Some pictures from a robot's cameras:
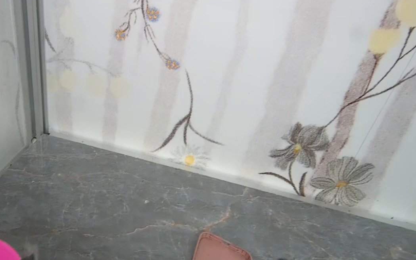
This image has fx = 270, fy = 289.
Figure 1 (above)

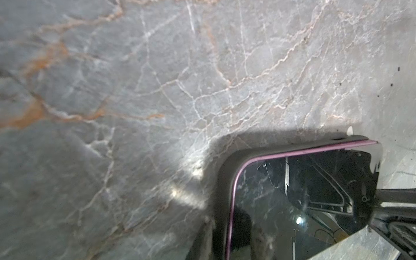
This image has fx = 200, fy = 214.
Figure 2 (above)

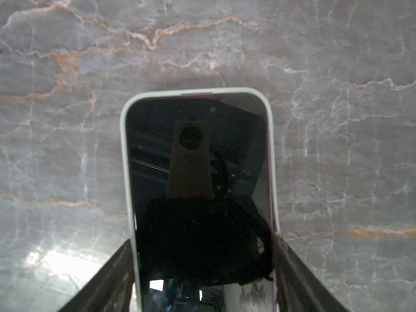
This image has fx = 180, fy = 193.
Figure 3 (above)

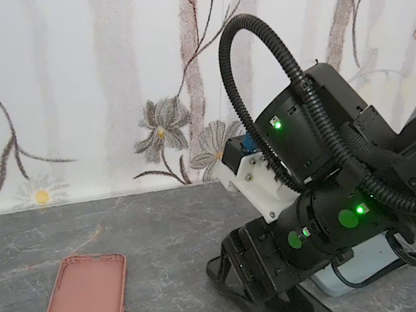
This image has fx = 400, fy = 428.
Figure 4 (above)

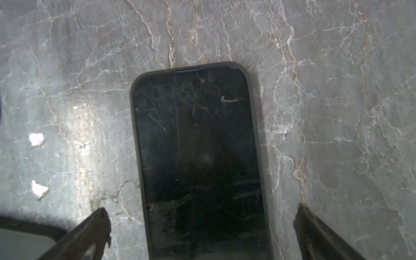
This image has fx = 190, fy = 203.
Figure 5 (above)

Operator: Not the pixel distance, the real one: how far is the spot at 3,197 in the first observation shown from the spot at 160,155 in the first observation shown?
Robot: 28.5 centimetres
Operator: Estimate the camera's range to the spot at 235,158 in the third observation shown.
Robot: 9.3 centimetres
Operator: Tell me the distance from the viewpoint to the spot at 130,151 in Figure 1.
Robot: 51.8 centimetres
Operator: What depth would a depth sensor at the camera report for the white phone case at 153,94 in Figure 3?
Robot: 8.7 centimetres
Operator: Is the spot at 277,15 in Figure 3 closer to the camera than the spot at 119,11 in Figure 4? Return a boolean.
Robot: True
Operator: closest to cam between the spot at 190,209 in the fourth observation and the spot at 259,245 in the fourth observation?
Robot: The spot at 259,245 in the fourth observation
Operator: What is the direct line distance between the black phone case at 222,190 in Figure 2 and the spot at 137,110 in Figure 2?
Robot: 5.0 centimetres
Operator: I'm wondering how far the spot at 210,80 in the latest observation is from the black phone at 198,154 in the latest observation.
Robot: 4.3 centimetres
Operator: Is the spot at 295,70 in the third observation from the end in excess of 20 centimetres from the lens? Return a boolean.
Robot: False
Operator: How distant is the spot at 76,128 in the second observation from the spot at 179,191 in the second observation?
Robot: 4.5 centimetres
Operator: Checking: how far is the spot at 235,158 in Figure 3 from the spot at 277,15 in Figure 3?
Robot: 7.9 centimetres
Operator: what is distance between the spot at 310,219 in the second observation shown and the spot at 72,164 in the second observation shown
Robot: 12.5 centimetres
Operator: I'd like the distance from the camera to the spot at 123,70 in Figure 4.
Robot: 58.2 centimetres
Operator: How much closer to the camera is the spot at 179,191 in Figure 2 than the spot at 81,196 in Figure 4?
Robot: 53.3 centimetres
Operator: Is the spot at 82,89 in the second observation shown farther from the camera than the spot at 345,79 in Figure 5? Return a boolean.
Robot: False
